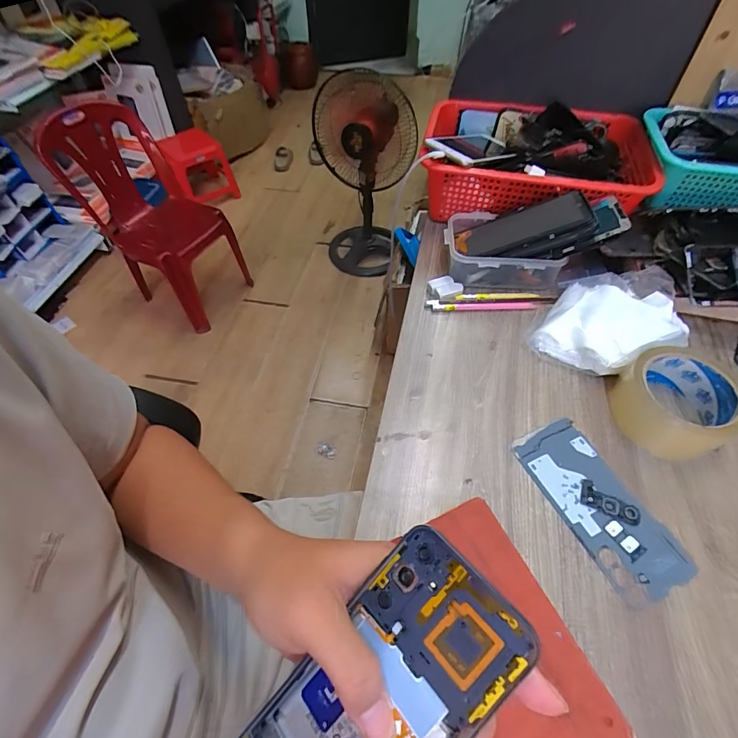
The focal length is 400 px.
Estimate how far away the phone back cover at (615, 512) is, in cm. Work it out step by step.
Edge pixels: (532, 433), (668, 594)
Actual size ≈ 18.3 cm
Apparent size = √((668 - 532)² + (594 - 433)²) = 211 px
Depth = focal length × actual size / apparent size = 400 × 18.3 / 211 = 34.7 cm
